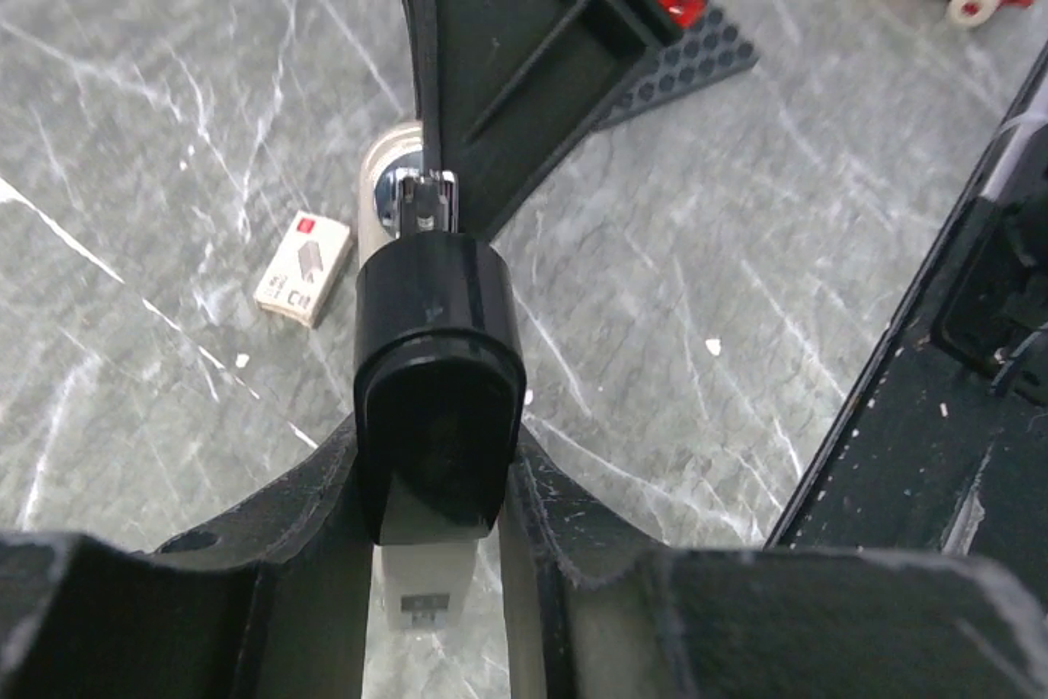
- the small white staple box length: 2.2 inches
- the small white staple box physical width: 1.3 inches
